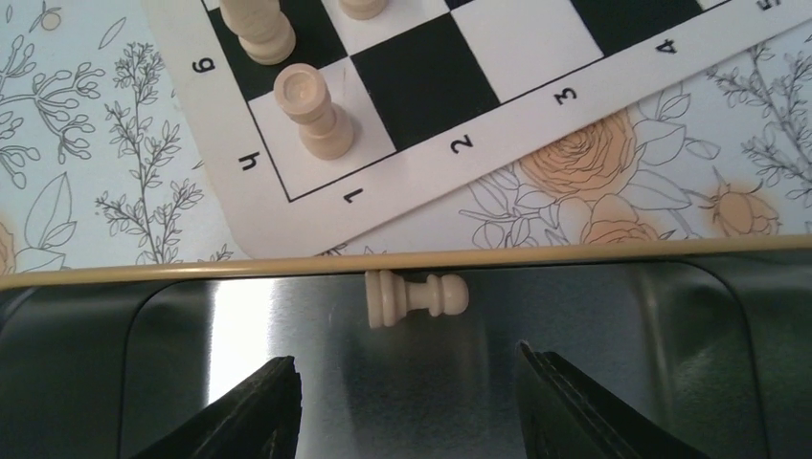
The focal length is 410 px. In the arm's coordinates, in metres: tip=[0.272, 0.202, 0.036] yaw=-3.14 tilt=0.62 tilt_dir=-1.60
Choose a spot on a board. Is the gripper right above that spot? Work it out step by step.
Board: pixel (466, 78)
Spot straight below the gripper: (415, 364)
Error right in the image ~ 0.017 m
Error up in the image ~ 0.089 m
Image right, in the arm's axes = (cos(yaw), sin(yaw)) = (cos(-3.14), sin(-3.14)) = (-1.000, -0.002)
Image up, in the arm's axes = (-sin(yaw), cos(yaw)) = (0.002, -1.000)
Move = error right * image right + error up * image up = 0.017 * (-1.000, -0.002) + 0.089 * (0.002, -1.000) = (-0.017, -0.089) m
Target = tip + move = (0.272, 0.202) + (-0.017, -0.089) = (0.255, 0.113) m
Length of the move = sqrt((-0.017)**2 + (-0.089)**2) = 0.091 m
Lined up (within 0.02 m)? 0.091 >= 0.02, so no
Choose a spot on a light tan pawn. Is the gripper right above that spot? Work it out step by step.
Light tan pawn: pixel (275, 38)
Spot straight below the gripper: (415, 364)
Error right in the image ~ -0.043 m
Error up in the image ~ 0.099 m
Image right, in the arm's axes = (cos(yaw), sin(yaw)) = (cos(-3.14), sin(-3.14)) = (-1.000, -0.002)
Image up, in the arm's axes = (-sin(yaw), cos(yaw)) = (0.002, -1.000)
Move = error right * image right + error up * image up = -0.043 * (-1.000, -0.002) + 0.099 * (0.002, -1.000) = (0.043, -0.099) m
Target = tip + move = (0.272, 0.202) + (0.043, -0.099) = (0.315, 0.103) m
Length of the move = sqrt(0.043**2 + (-0.099)**2) = 0.108 m
Lined up (within 0.02 m)? 0.108 >= 0.02, so no
